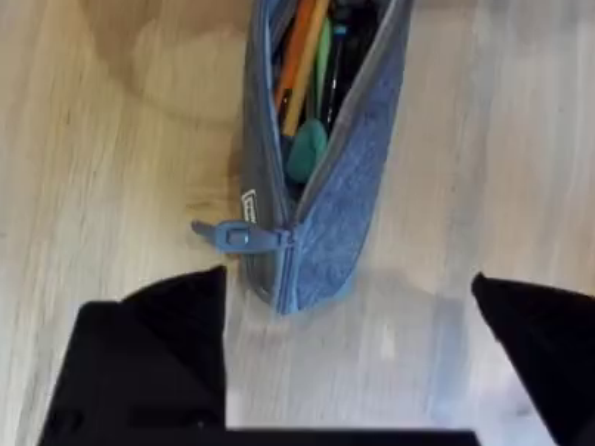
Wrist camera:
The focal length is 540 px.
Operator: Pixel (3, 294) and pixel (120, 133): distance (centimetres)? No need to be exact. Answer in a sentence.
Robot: I'd say 15 cm.
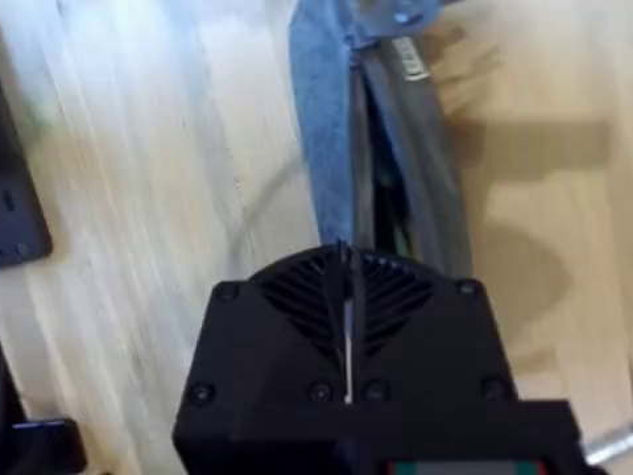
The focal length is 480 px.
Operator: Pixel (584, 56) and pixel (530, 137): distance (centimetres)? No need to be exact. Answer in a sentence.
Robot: I'd say 6 cm.
